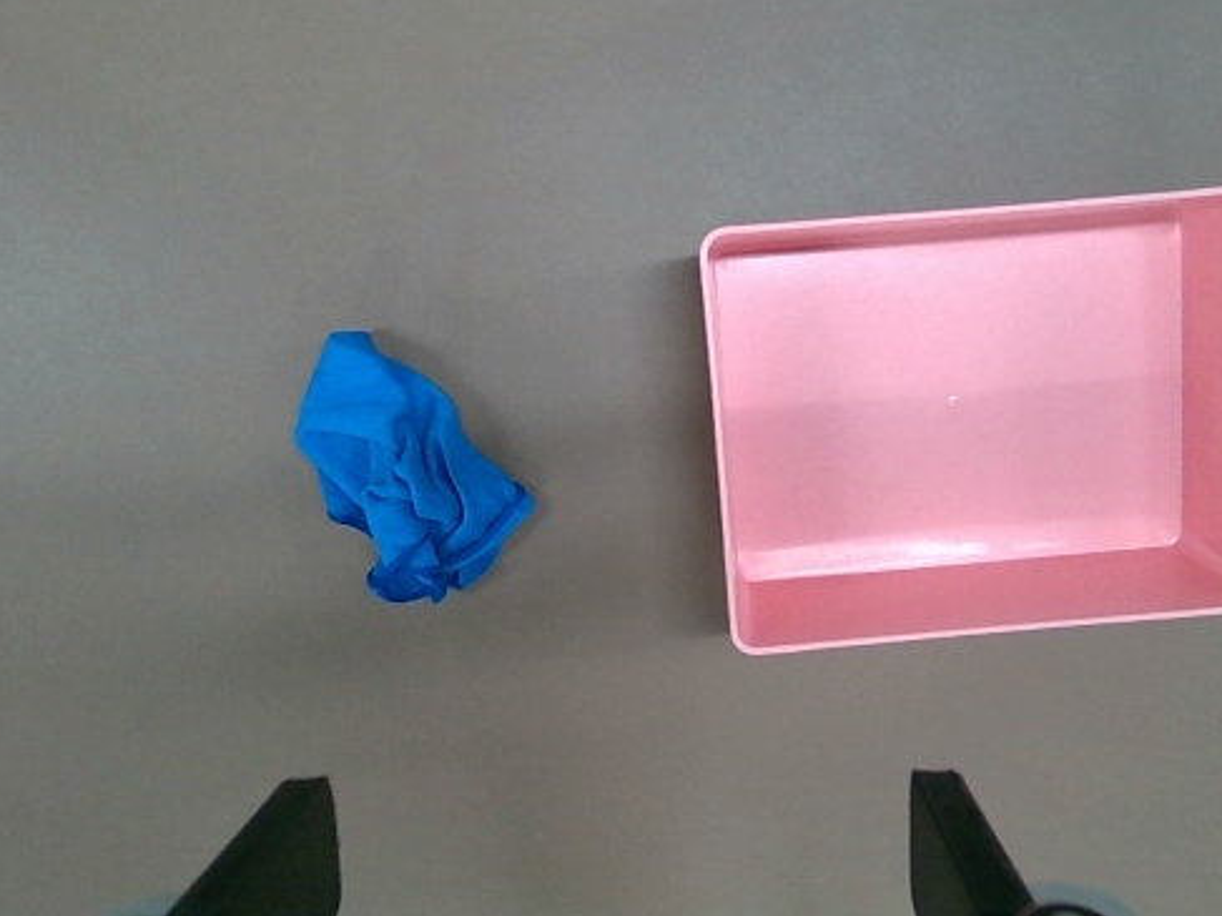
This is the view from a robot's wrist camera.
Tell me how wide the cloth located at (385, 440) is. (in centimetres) Around 10.6 centimetres, I'd say.
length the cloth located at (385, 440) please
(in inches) close to 6.3 inches
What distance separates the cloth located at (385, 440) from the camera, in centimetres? It's about 58.5 centimetres away.
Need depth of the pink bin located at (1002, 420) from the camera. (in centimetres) Estimated at 62.8 centimetres.
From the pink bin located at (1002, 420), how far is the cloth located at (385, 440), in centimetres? About 38.9 centimetres.
